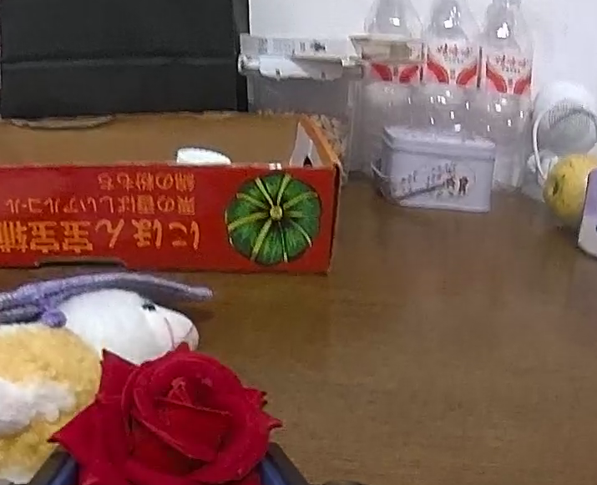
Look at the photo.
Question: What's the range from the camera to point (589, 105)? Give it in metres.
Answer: 0.599 m

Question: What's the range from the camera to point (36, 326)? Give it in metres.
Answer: 0.188 m

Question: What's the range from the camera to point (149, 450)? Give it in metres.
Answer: 0.119 m

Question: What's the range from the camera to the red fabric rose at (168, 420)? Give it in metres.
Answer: 0.122 m

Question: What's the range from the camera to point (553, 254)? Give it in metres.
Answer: 0.477 m

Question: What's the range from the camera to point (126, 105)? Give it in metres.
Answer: 0.588 m

